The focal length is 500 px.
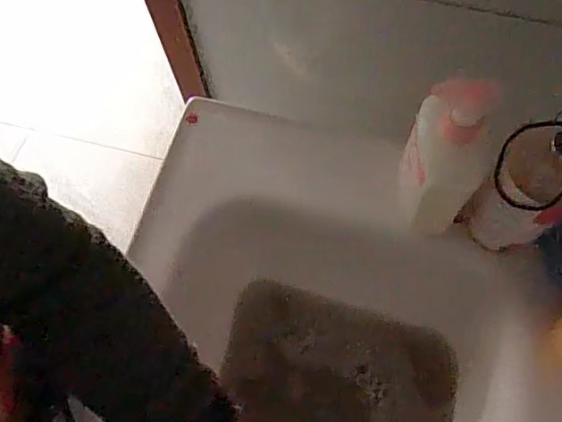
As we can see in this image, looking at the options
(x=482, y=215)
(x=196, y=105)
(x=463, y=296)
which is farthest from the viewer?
(x=196, y=105)

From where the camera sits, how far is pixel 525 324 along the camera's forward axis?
0.50 metres

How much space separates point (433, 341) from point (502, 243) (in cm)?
13.8

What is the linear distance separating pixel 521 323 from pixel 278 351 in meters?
0.27

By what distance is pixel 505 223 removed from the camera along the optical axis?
465 mm

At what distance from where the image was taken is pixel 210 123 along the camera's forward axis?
0.61m

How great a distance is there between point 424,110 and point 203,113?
28.6cm

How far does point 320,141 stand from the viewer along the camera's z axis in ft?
1.89

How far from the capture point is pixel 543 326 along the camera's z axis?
48.5 cm

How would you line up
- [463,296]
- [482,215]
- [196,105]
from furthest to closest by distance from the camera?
[196,105] → [463,296] → [482,215]

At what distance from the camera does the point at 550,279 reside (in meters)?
0.47

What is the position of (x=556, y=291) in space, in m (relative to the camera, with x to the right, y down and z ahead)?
(0.265, 0.077, 0.473)

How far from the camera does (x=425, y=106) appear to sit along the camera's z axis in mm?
406

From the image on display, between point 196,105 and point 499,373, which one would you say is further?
point 196,105

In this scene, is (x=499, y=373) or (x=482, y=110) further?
(x=499, y=373)

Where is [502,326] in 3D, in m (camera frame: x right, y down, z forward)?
(0.228, 0.119, 0.510)

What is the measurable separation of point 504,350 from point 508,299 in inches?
2.11

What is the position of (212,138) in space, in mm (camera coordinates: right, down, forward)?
(-84, -90, 618)

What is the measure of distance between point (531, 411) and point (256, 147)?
1.334ft

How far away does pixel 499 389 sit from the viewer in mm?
507

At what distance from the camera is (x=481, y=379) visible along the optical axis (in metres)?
0.52

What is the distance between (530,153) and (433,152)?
78mm

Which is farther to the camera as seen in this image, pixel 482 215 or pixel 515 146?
pixel 482 215
